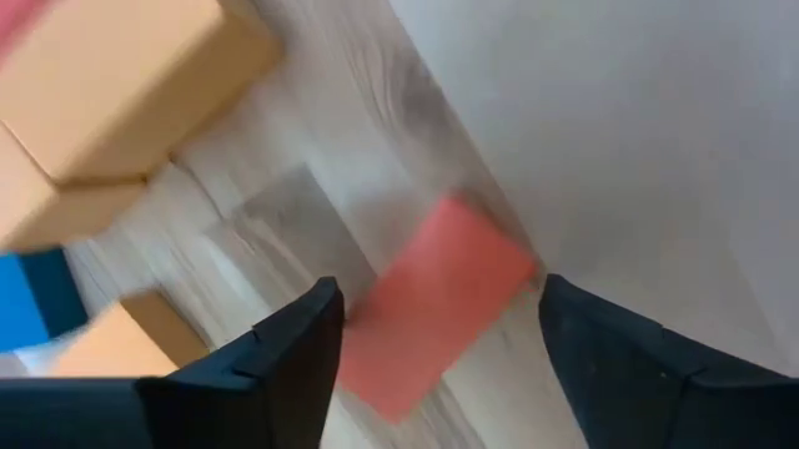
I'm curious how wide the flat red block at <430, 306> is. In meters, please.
~0.030 m.
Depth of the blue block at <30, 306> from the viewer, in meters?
~0.123 m.
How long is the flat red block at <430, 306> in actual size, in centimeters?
~6.1 cm.
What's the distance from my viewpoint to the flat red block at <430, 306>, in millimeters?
~108 mm.
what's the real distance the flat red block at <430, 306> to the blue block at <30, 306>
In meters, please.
~0.123 m.
